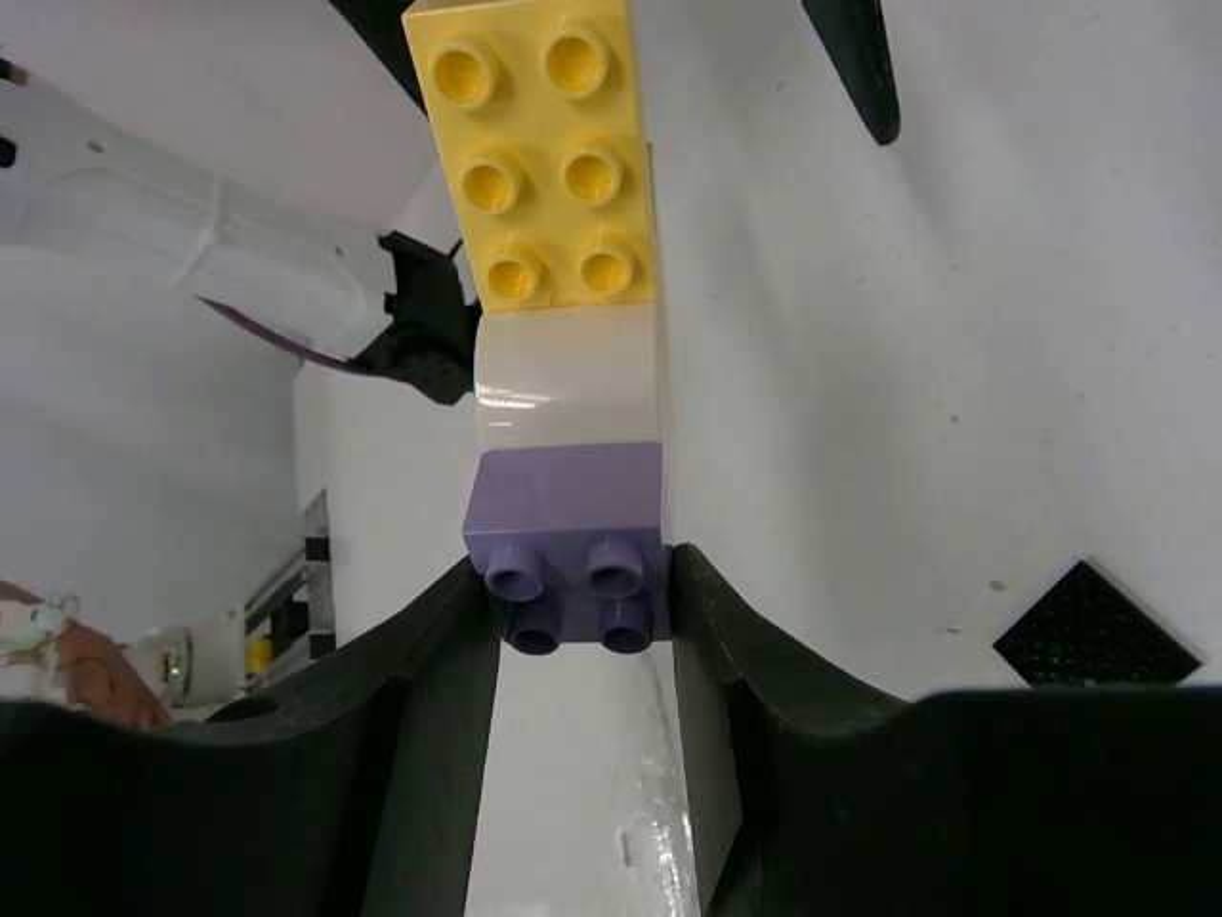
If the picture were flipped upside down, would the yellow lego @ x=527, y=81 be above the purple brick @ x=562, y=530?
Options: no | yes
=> no
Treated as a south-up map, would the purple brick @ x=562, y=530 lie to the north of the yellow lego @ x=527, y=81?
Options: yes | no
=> yes
